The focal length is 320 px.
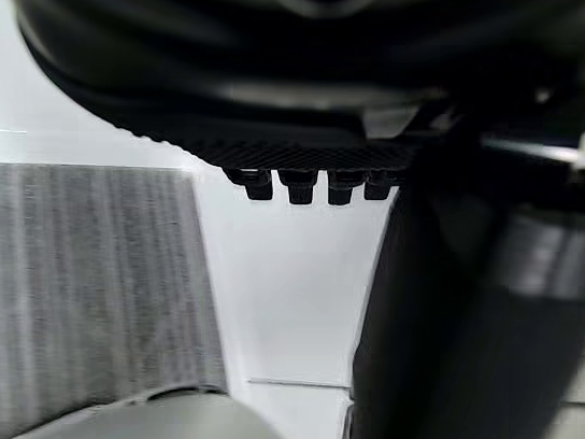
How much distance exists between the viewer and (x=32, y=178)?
572 millimetres

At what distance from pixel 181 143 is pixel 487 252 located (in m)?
0.057

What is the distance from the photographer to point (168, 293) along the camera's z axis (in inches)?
23.78

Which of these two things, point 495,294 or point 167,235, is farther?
point 167,235

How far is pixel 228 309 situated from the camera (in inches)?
24.11

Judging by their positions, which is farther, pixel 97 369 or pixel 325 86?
pixel 97 369

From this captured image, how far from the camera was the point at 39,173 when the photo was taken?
0.578 m

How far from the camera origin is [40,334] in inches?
20.07

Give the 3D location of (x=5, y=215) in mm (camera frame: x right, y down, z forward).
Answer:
(-450, -4, 539)

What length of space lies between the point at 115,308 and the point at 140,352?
0.285 ft

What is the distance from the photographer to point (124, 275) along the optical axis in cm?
58.5

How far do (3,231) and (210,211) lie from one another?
12.37 inches

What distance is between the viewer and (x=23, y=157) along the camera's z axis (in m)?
0.552

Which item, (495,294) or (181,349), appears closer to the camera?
(495,294)

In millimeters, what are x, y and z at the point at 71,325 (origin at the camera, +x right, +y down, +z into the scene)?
(-355, 172, 530)

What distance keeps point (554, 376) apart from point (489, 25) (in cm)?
5.1

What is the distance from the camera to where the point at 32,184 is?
569 mm

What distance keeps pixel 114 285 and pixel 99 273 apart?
3.1 cm

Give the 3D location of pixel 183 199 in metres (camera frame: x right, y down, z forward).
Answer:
(-0.221, -0.039, 0.678)

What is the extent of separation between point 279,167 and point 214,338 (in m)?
0.599

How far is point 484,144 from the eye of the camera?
0.048 metres
